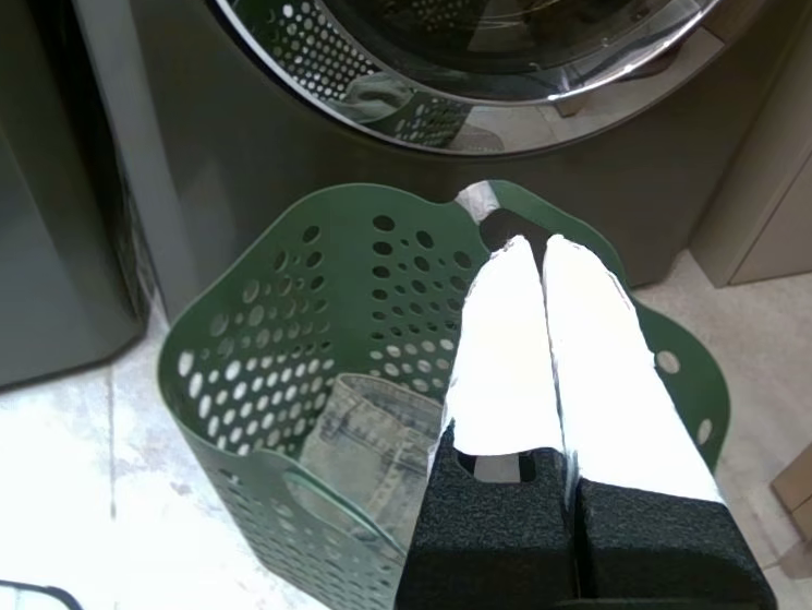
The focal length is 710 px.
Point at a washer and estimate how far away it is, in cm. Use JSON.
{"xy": [422, 43], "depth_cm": 58.6}
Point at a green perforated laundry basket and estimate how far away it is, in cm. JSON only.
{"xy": [335, 301], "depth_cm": 69.5}
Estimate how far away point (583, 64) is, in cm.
65.0
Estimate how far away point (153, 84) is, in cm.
55.0
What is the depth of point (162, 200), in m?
0.649
